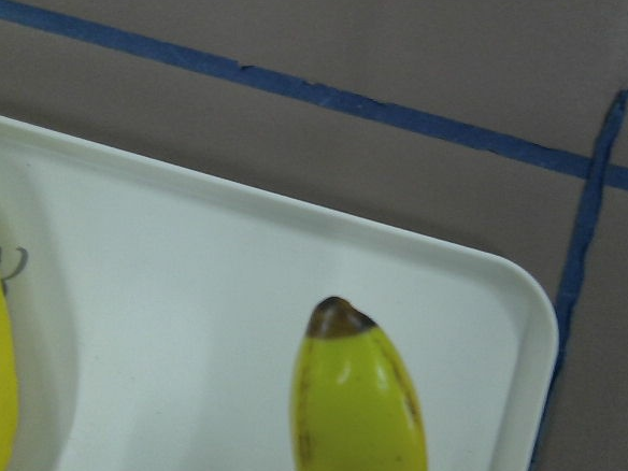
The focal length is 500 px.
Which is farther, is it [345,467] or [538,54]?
[538,54]

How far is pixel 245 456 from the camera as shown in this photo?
22.2cm

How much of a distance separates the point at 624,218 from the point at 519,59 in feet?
0.278

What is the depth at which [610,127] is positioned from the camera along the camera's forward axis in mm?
219

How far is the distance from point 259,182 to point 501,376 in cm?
13.7

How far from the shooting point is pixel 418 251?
0.710 feet

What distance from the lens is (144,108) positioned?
232mm

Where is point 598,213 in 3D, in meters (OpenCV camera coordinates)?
(0.126, -0.010, 0.218)

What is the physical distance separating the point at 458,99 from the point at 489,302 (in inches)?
3.60

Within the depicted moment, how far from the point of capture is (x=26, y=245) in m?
0.231

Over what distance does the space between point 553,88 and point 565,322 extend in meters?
0.104

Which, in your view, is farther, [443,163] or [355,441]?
[443,163]

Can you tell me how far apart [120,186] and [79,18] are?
82mm

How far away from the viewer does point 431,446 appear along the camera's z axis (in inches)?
8.51

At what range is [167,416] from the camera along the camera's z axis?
22.5cm

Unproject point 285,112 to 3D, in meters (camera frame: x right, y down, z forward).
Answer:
(-0.013, -0.056, 0.228)

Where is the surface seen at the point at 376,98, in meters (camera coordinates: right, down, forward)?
(0.028, -0.062, 0.226)

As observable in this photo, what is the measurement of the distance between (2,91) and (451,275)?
0.223 meters

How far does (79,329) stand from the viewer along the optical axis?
228 mm

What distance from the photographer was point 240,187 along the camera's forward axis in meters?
0.217
